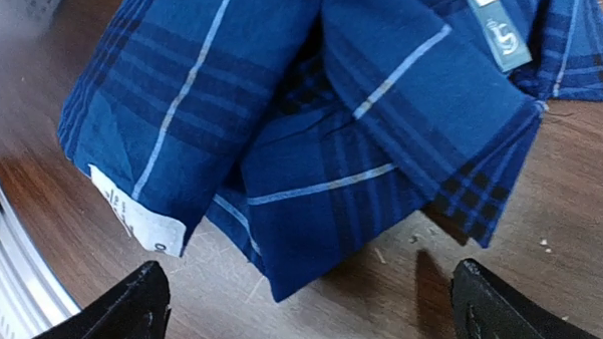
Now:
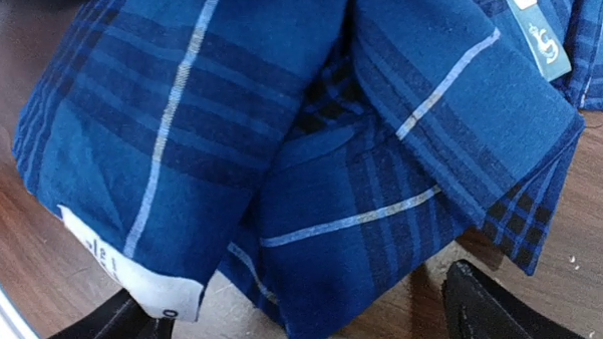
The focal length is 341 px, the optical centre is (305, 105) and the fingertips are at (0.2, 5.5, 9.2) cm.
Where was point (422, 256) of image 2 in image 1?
[384, 221]
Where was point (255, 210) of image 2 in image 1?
[243, 175]
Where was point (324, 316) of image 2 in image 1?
[298, 266]
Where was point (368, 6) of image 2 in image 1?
[329, 12]
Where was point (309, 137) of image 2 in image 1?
[286, 118]
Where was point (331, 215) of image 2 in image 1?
[304, 181]
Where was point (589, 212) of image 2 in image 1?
[563, 197]
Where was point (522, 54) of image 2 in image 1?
[474, 47]
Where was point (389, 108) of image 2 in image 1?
[348, 94]
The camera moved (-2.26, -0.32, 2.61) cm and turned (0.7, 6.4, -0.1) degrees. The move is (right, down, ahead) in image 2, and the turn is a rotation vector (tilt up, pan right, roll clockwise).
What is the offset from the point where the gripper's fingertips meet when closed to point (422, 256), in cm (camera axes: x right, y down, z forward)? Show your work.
Match in image 1: (384, 221)
Lens distortion: too large to triangulate
Depth by eye ≈ 10.0 cm
Right of the camera ≈ 3.9 cm
Down from the camera ≈ 5.0 cm
From the fingertips = (right, down, depth) - fingertips = (3.9, 5.0, 10.0) - (0.2, 5.5, 9.2) = (3.7, -0.5, 0.8) cm
Is that point where the fingertips would close? maybe
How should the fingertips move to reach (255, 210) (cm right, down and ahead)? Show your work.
Match in image 1: (243, 175)
Lens distortion: small
Without the rotation = (243, 175) rotated by (-0.7, -6.4, 0.1) degrees = (202, 181)
Shift in x = 202 - 255 = -53 px
Pixels from centre = 202 - 305 = -103 px
Depth = (focal length × move right - pixels from centre × move ahead) / shift = (341 × (-2.26) - (-103) × 2.61) / (-53) = (-770.66 - (-268.83)) / (-53) = -501.83 / (-53) = 9.5 cm
Right of the camera = (x - centre x) × depth / focal length = (255 - 305) × 9.5 / 341 = -1.4 cm
Down from the camera = (y - centre y) × depth / focal length = (210 - 105) × 9.5 / 341 = 2.9 cm
From the fingertips = (right, down, depth) - fingertips = (-1.4, 2.9, 9.5) - (0.2, 5.5, 9.2) = (-1.6, -2.6, 0.3) cm
Is that point where the fingertips would close? no
